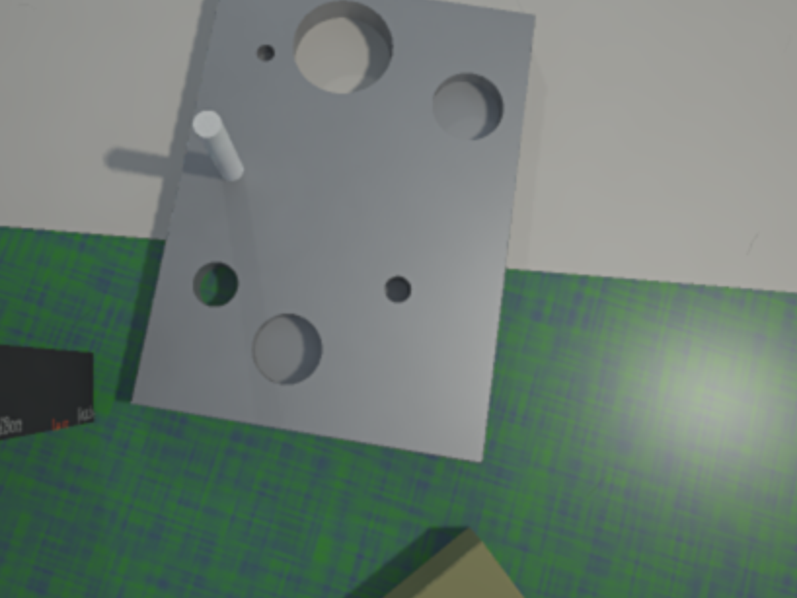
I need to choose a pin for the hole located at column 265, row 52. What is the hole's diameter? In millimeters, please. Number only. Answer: 9
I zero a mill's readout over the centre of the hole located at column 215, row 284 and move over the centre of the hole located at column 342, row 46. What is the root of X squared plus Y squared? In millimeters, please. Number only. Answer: 129
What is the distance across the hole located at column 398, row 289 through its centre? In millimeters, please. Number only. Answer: 12
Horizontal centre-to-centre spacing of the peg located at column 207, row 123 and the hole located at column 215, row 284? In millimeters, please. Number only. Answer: 54
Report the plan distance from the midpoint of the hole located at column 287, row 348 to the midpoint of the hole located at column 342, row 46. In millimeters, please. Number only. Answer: 146
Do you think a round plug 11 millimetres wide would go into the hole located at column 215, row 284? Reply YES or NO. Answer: YES.
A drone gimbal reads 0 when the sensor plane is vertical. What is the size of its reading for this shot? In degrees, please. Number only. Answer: 82
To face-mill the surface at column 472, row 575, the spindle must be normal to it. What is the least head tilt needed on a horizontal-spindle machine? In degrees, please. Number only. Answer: 90
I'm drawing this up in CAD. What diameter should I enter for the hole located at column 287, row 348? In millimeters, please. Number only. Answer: 31
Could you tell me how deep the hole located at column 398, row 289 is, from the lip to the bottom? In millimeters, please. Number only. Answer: 16
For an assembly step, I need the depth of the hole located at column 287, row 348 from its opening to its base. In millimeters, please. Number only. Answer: 13
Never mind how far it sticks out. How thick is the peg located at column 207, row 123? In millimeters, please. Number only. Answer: 11
